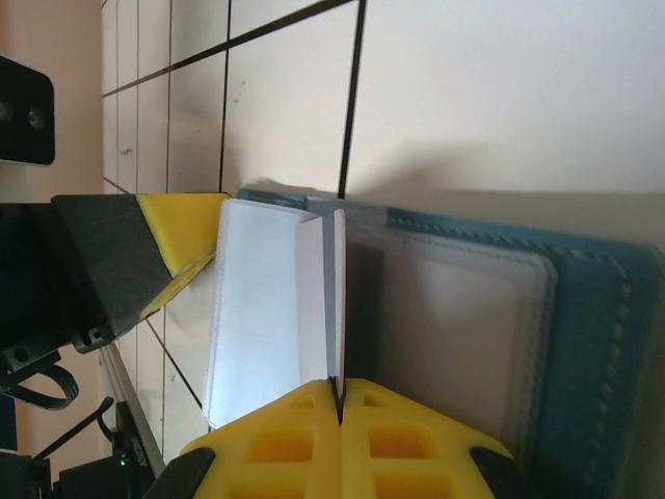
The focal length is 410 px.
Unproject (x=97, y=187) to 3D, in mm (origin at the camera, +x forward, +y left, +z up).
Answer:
(570, 329, 93)

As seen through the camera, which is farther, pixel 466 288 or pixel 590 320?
pixel 466 288

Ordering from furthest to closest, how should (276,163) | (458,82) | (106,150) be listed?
1. (106,150)
2. (276,163)
3. (458,82)

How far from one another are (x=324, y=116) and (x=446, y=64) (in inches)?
1.90

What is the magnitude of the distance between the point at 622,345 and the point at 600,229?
20 mm

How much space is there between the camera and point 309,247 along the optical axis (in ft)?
0.371

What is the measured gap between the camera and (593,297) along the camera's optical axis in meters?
0.070

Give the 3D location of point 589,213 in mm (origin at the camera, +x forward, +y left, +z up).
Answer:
(71, -45, 7)

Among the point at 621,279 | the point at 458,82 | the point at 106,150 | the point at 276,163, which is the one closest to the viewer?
the point at 621,279

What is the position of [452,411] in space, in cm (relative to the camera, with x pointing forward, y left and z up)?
(9.6, -2.8, -3.7)

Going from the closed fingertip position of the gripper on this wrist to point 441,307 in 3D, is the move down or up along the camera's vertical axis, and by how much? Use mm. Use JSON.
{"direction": "up", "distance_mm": 22}

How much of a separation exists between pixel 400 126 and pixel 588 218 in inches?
2.03

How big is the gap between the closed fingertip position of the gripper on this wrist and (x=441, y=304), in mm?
33

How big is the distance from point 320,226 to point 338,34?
0.211ft

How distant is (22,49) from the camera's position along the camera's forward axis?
499mm

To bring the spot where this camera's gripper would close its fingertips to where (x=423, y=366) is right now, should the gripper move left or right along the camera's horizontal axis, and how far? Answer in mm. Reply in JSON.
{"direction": "right", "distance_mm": 21}

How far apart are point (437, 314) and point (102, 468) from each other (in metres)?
0.408

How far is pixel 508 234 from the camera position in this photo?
0.272 feet

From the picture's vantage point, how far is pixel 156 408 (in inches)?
13.63

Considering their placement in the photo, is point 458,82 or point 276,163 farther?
point 276,163

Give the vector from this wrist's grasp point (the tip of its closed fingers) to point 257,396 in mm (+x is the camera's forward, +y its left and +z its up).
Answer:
(53, 29, -16)

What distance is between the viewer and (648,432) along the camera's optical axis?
65 millimetres

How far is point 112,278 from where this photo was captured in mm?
162

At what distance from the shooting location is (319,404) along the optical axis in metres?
0.078

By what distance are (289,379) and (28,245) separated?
0.120 m

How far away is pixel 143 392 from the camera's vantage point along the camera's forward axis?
0.388 metres

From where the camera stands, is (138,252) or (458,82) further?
(138,252)
